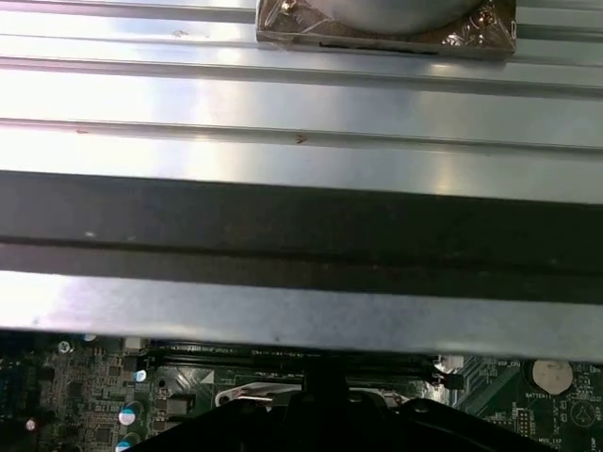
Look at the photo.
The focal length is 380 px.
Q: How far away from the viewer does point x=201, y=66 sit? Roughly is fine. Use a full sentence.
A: Point x=201, y=66 sits 0.23 m from the camera.
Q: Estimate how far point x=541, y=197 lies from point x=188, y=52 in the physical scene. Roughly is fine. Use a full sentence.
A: The distance of point x=188, y=52 from point x=541, y=197 is about 0.23 m.
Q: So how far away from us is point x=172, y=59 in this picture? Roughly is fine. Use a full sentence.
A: Point x=172, y=59 has a depth from the camera of 0.23 m.
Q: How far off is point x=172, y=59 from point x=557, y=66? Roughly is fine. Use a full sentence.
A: In the real scene, point x=557, y=66 and point x=172, y=59 are separated by 0.24 m, point to point.
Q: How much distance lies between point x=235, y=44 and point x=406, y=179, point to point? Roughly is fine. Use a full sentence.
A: In the real scene, point x=235, y=44 and point x=406, y=179 are separated by 0.14 m, point to point.
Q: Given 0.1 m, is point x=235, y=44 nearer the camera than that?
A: No.
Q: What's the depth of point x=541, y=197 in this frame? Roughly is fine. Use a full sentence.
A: Point x=541, y=197 is at a depth of 0.22 m.
